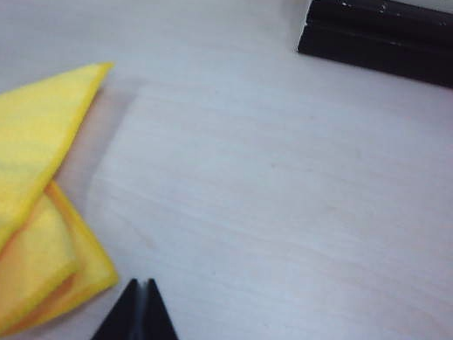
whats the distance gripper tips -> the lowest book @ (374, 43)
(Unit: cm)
Approx. 31.4 cm

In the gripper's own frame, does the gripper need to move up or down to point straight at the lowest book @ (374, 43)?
Down

